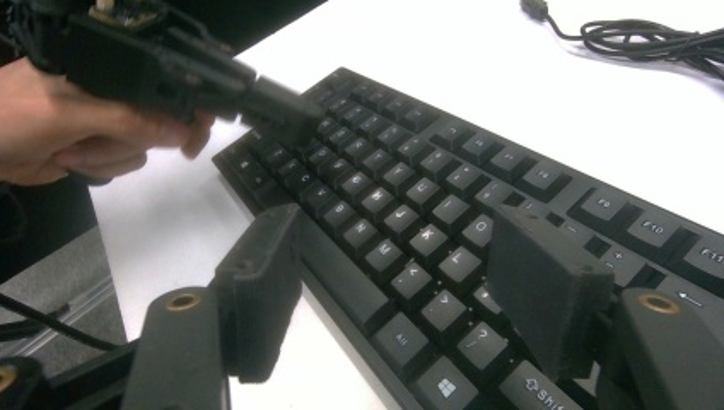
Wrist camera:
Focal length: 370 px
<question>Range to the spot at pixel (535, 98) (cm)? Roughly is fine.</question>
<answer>Approximately 24 cm.</answer>
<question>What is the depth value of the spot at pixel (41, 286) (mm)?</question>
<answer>Approximately 1278 mm.</answer>
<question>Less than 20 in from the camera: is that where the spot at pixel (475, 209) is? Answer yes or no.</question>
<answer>Yes.</answer>
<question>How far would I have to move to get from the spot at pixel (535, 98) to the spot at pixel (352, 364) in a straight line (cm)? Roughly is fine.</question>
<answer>Approximately 20 cm.</answer>
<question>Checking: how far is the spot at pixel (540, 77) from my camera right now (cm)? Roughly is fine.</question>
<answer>Approximately 25 cm.</answer>
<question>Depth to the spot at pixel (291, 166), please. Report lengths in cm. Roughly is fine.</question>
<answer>Approximately 23 cm.</answer>
